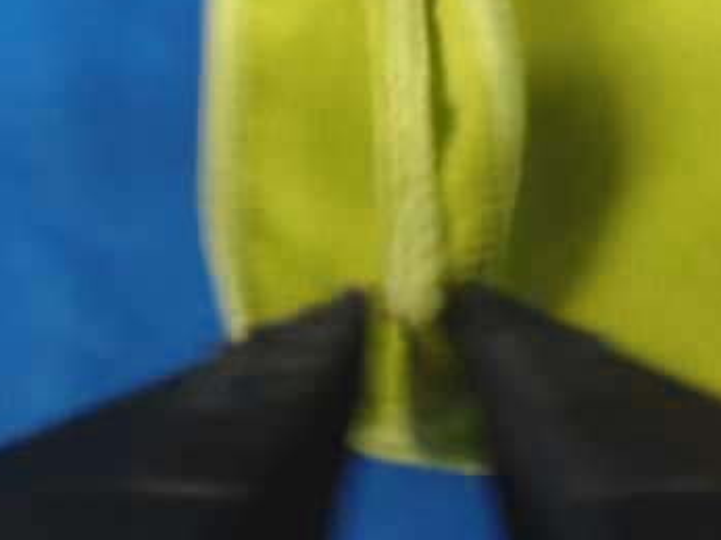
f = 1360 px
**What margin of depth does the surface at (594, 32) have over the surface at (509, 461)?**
The depth gap between the surface at (509, 461) and the farther surface at (594, 32) is 7.5 cm.

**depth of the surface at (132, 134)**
From the lens, the surface at (132, 134) is about 23.0 cm away.

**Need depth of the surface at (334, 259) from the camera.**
The surface at (334, 259) appears at a camera distance of 21.1 cm.

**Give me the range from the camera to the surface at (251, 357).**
From the lens, the surface at (251, 357) is about 11.9 cm away.

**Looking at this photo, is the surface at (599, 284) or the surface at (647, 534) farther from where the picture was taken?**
Between the surface at (599, 284) and the surface at (647, 534), the more distant from the lens is the surface at (599, 284).

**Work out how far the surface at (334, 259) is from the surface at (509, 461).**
From the surface at (334, 259) to the surface at (509, 461) it is 8.1 cm.

